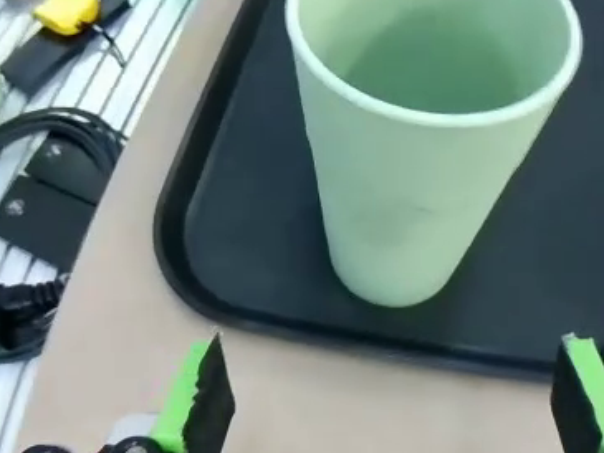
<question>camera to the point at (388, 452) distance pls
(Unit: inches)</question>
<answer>Roughly 10.1 in.</answer>
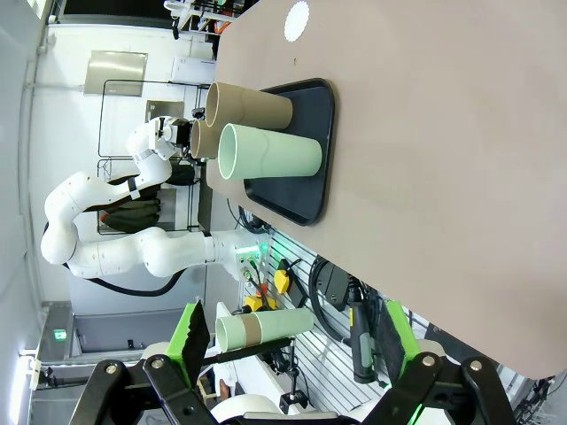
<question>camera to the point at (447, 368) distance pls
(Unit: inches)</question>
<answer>Roughly 3.6 in.</answer>
